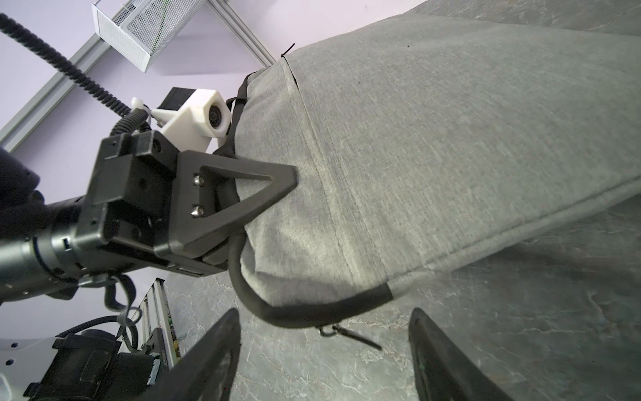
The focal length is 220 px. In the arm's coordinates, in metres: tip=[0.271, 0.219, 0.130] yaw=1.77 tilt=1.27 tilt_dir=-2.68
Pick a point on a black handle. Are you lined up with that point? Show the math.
Black handle: at (312, 312)
Going straight down, the gripper lands at: (322, 324)
Offset right in the image ≈ -0.004 m
Offset up in the image ≈ 0.005 m
Image right, in the arm's axes = (cos(yaw), sin(yaw)) = (cos(1.77), sin(1.77)) = (-0.198, 0.980)
Image up, in the arm's axes = (-sin(yaw), cos(yaw)) = (-0.980, -0.198)
Move = offset right · image right + offset up · image up = -0.004 · (-0.198, 0.980) + 0.005 · (-0.980, -0.198) = (-0.004, -0.005) m
Target = tip + move = (0.271, 0.219) + (-0.004, -0.005) = (0.267, 0.214) m
Distance to move = √((-0.004)² + (-0.005)²) = 0.006 m
Lined up (within 0.02 m)? 0.006 < 0.02, so yes
